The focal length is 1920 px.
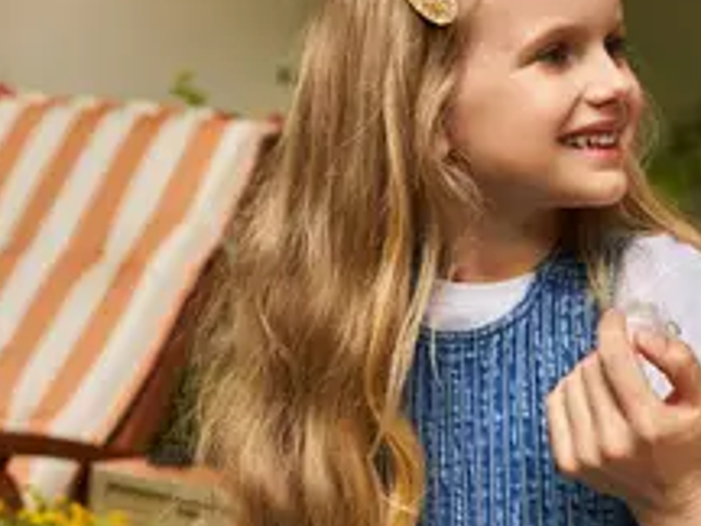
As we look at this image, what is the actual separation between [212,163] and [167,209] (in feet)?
0.42

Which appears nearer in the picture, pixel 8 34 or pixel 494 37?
pixel 494 37

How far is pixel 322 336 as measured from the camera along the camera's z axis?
5.48ft

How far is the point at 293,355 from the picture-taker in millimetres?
1706

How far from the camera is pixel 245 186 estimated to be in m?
3.87

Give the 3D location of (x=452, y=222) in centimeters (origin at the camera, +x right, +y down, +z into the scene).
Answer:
(9, -4, 168)

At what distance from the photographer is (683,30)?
15.7ft

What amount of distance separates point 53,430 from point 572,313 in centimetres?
214

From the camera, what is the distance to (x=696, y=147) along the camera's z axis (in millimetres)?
4780

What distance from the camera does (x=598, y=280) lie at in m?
1.66

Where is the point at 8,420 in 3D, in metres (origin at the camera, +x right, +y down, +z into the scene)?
(-0.65, 0.30, 3.76)

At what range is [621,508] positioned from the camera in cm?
161

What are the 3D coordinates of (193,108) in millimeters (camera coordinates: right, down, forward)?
(-337, -333, 4233)

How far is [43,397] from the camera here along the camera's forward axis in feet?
12.3

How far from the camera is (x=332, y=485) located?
166 centimetres

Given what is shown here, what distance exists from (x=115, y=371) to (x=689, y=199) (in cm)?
169

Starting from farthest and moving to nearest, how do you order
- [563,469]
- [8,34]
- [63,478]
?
[8,34] → [63,478] → [563,469]

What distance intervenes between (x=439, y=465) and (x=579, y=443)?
0.85ft

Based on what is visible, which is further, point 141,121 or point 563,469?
point 141,121

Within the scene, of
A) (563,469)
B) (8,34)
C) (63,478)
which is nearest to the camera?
(563,469)

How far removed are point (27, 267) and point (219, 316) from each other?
2.04 meters

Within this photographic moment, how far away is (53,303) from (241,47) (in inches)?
42.0

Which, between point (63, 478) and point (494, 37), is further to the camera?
point (63, 478)
